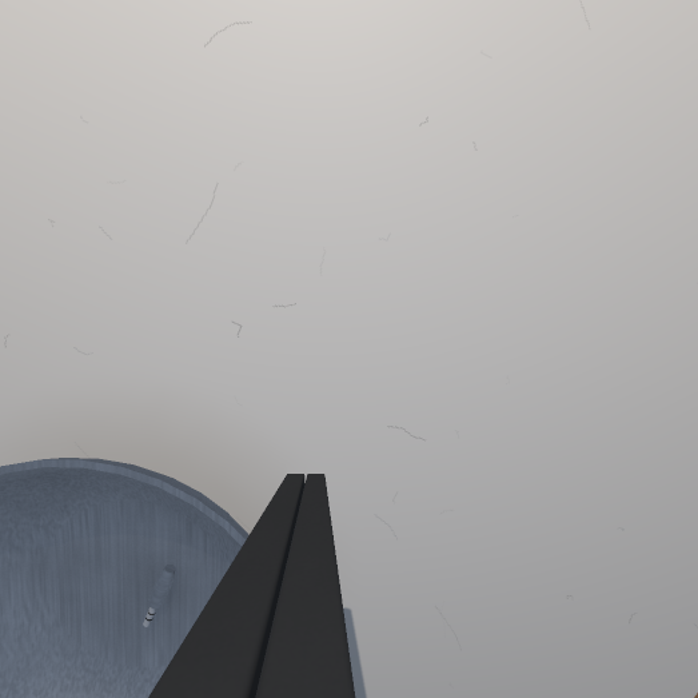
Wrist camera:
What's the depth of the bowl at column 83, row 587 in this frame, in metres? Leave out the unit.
0.20
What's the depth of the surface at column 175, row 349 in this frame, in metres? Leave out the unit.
0.18
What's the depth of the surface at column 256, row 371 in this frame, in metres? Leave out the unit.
0.18
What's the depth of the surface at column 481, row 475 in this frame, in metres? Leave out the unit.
0.19
